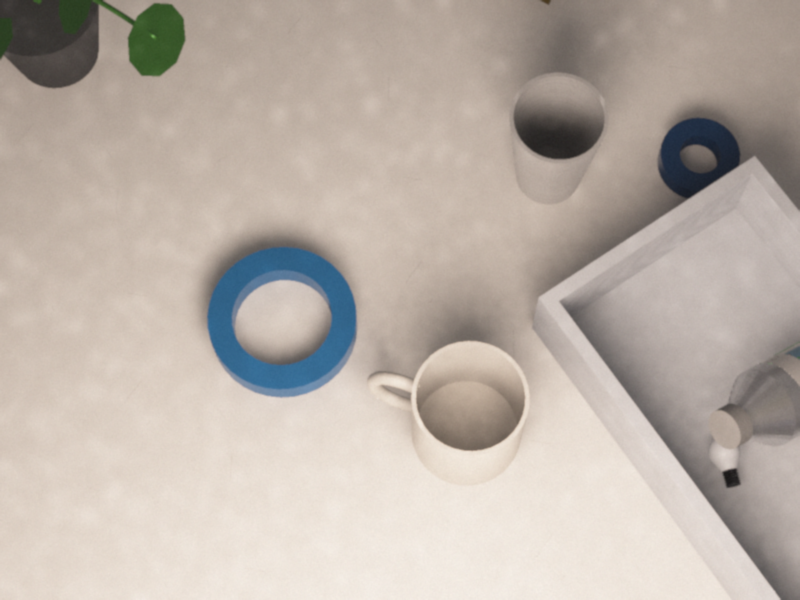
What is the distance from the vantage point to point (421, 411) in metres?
1.34

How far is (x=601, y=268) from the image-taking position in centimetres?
130.4

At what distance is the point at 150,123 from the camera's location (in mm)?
1424

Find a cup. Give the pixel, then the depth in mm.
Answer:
[557, 133], 1391 mm

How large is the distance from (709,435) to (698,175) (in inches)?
8.12

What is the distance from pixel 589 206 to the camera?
140.0 centimetres

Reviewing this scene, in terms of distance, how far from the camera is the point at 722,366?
1.35m

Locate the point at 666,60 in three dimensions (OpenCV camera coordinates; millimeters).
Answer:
(217, -195, 1439)

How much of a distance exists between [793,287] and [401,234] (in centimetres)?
30.8

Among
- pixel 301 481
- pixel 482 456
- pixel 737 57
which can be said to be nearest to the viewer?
pixel 482 456

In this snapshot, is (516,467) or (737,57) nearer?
(516,467)

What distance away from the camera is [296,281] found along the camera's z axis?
1.38 metres

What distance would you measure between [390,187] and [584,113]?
0.17 metres

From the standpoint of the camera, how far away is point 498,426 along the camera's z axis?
134.0cm

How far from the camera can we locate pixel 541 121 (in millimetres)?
1373

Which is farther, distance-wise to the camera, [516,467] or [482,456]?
[516,467]

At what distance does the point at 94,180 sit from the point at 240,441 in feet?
0.81

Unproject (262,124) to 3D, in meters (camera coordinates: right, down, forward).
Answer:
(-0.111, -0.141, 1.423)
